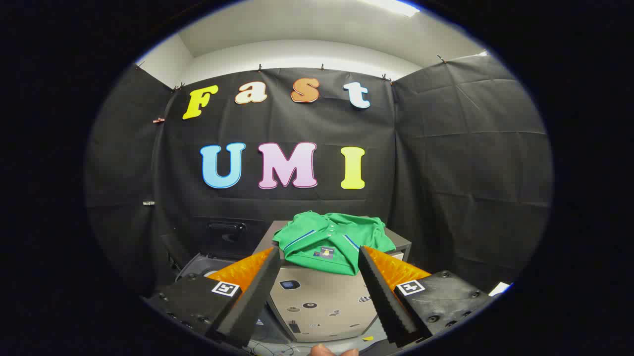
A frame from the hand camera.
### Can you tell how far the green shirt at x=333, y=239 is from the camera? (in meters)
0.364

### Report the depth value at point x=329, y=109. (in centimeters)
100.3

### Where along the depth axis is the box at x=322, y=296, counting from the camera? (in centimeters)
34.1

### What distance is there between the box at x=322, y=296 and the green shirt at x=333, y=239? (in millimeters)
204

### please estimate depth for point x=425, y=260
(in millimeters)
752

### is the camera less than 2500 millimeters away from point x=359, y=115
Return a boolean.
true

